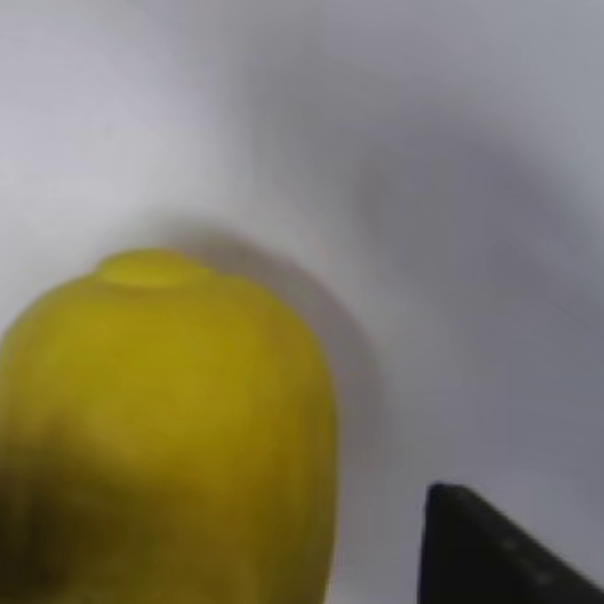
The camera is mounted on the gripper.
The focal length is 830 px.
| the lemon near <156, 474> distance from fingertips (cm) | 1.7 |
